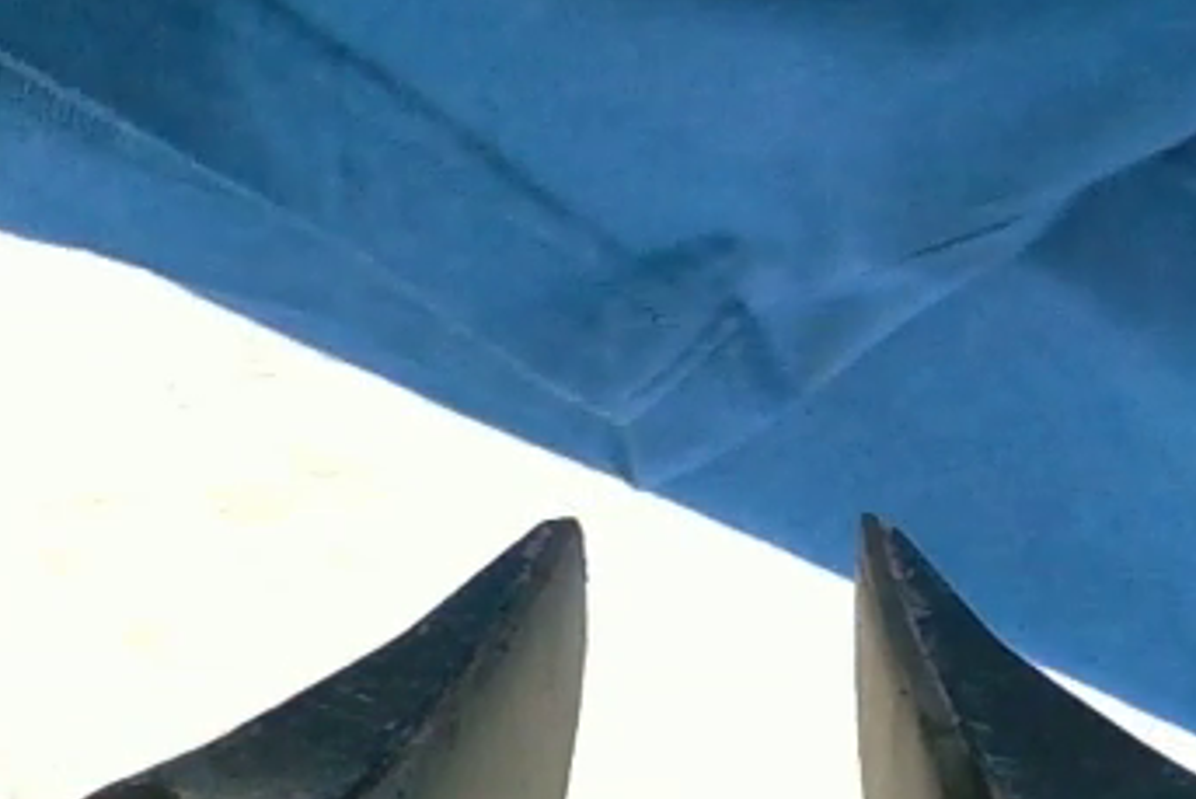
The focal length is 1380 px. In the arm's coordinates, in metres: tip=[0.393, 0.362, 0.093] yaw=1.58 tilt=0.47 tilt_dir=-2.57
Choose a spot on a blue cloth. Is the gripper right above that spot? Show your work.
Blue cloth: at (761, 54)
Going straight down, the gripper lands at: (847, 307)
Offset right in the image ≈ -0.013 m
Offset up in the image ≈ 0.037 m
Image right, in the arm's axes = (cos(yaw), sin(yaw)) = (cos(1.58), sin(1.58)) = (-0.009, 1.000)
Image up, in the arm's axes = (-sin(yaw), cos(yaw)) = (-1.000, -0.009)
Move = offset right × image right + offset up × image up = -0.013 × (-0.009, 1.000) + 0.037 × (-1.000, -0.009) = (-0.037, -0.013) m
Goal = tip + move = (0.393, 0.362) + (-0.037, -0.013) = (0.356, 0.349) m
Length of the move = √((-0.037)² + (-0.013)²) = 0.039 m
Lined up (within 0.02 m)? 0.039 ≥ 0.02, so no
